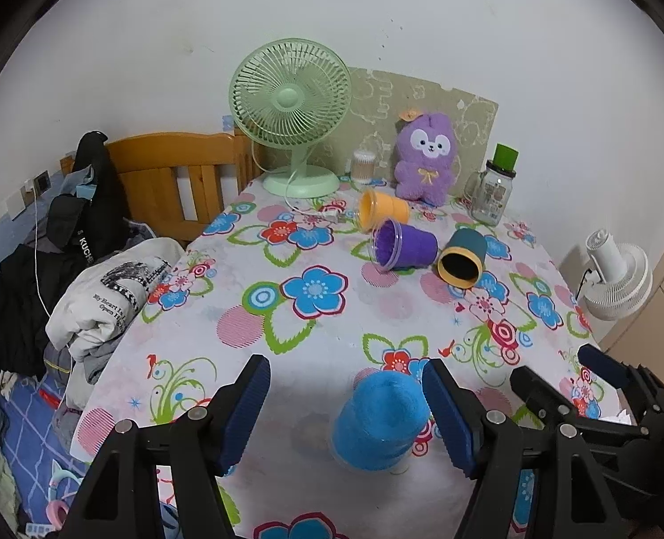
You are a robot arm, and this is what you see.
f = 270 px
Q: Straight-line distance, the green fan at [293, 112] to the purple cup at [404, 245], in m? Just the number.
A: 0.293
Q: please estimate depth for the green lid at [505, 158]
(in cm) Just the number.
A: 45.6
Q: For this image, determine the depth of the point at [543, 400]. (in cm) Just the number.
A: 9.8
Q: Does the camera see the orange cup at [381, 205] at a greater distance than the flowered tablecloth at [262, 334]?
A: yes
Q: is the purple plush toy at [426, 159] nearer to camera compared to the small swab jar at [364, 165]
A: yes
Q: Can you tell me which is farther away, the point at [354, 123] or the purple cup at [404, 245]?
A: point at [354, 123]
